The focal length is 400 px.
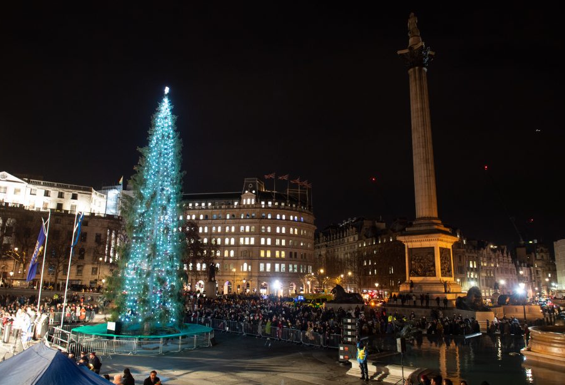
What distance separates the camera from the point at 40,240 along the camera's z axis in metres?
21.9

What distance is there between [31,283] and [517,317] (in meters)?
69.6

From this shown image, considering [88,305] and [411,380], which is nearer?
[411,380]

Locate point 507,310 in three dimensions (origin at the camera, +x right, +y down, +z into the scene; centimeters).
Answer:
(2047, 1073, 3587)

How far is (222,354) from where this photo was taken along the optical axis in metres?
20.1

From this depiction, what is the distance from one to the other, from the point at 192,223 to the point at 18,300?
98.7 ft

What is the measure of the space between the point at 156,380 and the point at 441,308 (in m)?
27.1

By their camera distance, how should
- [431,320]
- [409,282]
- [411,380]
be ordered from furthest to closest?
[409,282]
[431,320]
[411,380]

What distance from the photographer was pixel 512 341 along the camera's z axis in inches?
934

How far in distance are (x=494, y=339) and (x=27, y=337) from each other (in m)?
26.1

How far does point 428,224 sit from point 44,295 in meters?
47.2

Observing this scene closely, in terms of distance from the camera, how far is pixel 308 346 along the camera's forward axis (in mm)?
22916

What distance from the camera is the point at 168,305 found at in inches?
887

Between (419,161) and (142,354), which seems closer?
(142,354)

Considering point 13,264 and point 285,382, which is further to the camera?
point 13,264

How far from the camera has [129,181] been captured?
2388cm

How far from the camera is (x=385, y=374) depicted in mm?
15110

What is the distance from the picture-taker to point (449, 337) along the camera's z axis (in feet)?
82.5

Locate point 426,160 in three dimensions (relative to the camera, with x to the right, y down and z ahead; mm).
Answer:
(14270, -3155, 38886)

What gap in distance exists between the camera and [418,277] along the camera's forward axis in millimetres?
35757

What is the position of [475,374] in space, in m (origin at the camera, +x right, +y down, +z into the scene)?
(7.33, 6.89, 14.95)

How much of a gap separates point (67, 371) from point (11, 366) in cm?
109

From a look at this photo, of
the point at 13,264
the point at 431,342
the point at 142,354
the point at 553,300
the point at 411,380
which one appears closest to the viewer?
the point at 411,380
